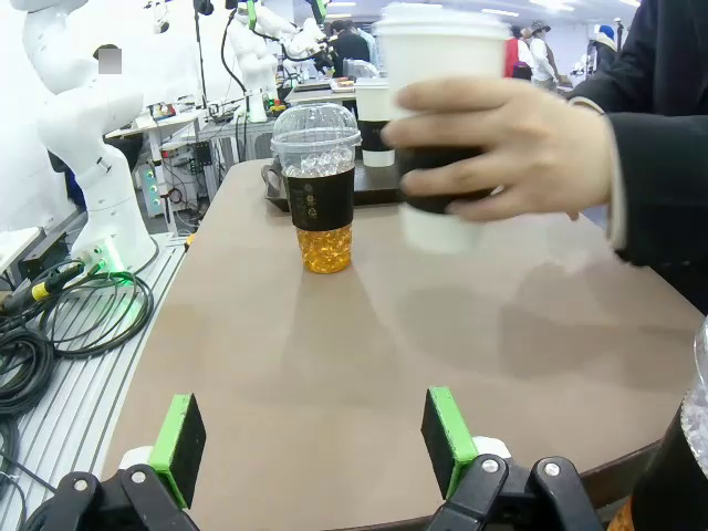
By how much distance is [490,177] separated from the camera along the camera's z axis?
0.690 feet

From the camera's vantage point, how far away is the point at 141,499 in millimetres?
79

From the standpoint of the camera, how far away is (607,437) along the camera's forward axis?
20.6 cm

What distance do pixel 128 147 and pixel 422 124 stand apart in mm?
3197

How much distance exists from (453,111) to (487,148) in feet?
0.10

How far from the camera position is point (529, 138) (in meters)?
0.20

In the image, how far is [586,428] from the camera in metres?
0.22

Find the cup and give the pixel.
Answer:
(448,59)

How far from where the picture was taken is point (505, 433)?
22.8cm

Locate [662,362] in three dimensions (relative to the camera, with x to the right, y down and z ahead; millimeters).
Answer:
(245, 65, 239)

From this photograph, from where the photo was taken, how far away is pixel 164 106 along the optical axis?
2591 millimetres

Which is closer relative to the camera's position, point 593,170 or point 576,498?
point 576,498

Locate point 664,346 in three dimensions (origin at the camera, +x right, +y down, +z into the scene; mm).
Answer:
(258, 56, 251)

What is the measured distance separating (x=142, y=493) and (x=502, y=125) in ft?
0.74

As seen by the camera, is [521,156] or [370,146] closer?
[521,156]

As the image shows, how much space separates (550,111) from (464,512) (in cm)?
20.9

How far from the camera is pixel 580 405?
23.5cm

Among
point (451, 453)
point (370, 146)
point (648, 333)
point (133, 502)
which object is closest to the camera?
point (133, 502)
